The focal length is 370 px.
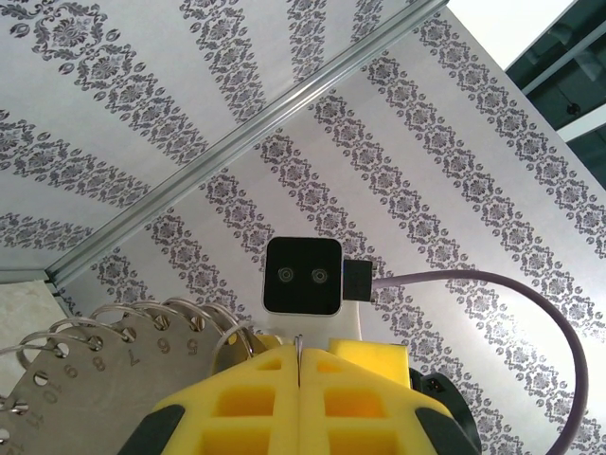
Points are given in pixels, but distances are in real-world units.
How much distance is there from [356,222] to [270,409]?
667 millimetres

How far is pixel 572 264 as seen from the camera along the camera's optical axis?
0.704 m

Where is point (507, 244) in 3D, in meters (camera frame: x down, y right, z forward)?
(0.026, 0.406, 0.711)

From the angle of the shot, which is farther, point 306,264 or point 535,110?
point 535,110

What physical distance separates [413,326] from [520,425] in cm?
26.6

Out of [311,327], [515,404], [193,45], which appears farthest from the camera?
[515,404]

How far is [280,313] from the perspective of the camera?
0.645ft

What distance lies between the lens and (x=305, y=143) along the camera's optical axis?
0.742 metres

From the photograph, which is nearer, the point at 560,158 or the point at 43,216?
the point at 43,216

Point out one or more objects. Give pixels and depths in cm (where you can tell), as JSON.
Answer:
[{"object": "aluminium rail", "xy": [237, 142], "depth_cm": 72.7}, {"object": "grey numbered plate", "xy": [95, 370]}]

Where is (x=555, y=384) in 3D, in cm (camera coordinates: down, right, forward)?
(28.7, 48.4, 68.9)

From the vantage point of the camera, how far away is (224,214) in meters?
0.736

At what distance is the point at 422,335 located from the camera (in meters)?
0.703

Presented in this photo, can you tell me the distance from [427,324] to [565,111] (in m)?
2.850

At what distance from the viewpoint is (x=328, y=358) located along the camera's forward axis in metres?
0.084

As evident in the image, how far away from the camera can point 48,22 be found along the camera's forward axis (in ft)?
1.031

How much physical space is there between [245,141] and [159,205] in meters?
0.208

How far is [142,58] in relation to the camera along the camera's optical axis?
16.41 inches
